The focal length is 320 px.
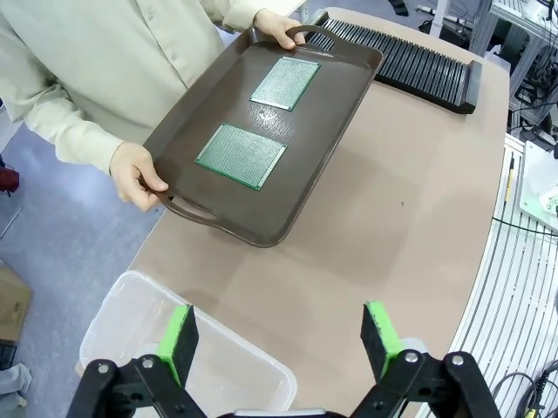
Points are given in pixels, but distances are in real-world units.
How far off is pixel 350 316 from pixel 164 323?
32.6cm

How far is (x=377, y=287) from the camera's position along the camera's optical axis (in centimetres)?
50.7

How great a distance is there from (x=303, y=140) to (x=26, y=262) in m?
2.05

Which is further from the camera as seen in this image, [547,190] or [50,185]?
[50,185]

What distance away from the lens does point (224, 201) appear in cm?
43.1

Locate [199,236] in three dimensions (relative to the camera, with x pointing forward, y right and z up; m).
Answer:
(0.577, -0.150, -0.043)

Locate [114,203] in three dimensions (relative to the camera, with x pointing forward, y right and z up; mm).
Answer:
(1628, -935, 57)

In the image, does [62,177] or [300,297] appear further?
[62,177]

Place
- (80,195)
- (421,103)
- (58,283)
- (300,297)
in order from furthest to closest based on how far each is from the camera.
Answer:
(80,195), (58,283), (421,103), (300,297)

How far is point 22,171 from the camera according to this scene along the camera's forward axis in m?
1.86

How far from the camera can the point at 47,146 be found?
1.91 meters

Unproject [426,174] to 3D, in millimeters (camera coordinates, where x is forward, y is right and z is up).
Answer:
(577, 293, 77)

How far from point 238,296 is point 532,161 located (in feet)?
2.81

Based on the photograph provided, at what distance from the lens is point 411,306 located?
0.49 meters

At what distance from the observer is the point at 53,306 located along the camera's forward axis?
1.43m

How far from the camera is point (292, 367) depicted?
18.56 inches

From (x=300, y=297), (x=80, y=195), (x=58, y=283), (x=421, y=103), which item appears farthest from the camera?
(x=80, y=195)

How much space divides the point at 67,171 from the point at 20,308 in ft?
3.12

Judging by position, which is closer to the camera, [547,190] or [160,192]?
[160,192]

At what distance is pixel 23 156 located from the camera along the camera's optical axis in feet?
6.31

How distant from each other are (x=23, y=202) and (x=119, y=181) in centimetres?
208.8

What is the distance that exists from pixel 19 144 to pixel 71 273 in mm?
1493

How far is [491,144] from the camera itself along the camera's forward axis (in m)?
0.59
